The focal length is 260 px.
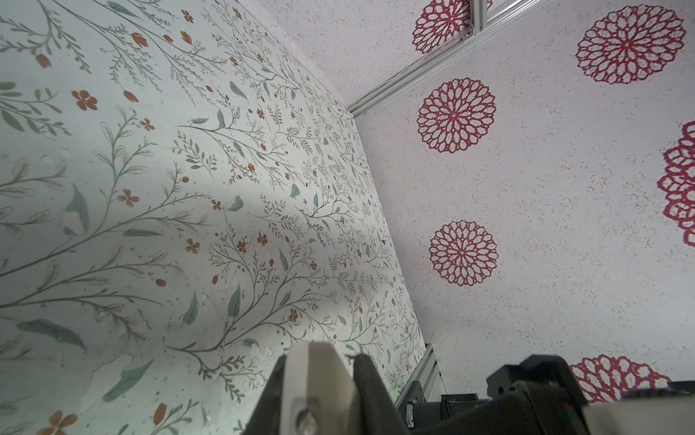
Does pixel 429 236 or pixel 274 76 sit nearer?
pixel 274 76

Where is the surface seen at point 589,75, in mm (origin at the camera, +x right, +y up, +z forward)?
(567, 312, 682)

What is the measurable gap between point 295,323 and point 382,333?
26.4 cm

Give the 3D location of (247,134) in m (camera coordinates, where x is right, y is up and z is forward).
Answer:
(-0.143, 0.110, 0.362)

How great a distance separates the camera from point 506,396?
13.5 cm

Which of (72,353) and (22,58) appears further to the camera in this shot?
(22,58)

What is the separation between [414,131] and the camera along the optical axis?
861 millimetres

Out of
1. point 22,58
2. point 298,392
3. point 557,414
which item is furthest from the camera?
point 22,58

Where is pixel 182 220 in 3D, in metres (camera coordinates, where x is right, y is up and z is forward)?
(-0.154, -0.003, 0.232)

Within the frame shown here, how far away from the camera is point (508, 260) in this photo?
2.378 ft

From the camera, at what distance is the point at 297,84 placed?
580mm

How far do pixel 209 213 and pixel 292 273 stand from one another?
133 millimetres

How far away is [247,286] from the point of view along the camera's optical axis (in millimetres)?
274

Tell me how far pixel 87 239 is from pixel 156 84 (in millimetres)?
169

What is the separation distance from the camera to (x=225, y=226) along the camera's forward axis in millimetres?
274

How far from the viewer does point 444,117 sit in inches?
32.40

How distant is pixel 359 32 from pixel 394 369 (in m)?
0.738

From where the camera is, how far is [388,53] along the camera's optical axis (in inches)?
30.48

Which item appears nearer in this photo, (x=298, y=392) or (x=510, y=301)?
(x=298, y=392)

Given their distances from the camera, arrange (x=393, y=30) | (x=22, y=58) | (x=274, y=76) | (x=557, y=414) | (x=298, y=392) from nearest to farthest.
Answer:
(x=298, y=392) → (x=557, y=414) → (x=22, y=58) → (x=274, y=76) → (x=393, y=30)

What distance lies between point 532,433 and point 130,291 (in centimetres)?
24.9

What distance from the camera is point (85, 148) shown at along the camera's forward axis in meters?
0.182

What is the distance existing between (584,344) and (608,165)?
0.380 m
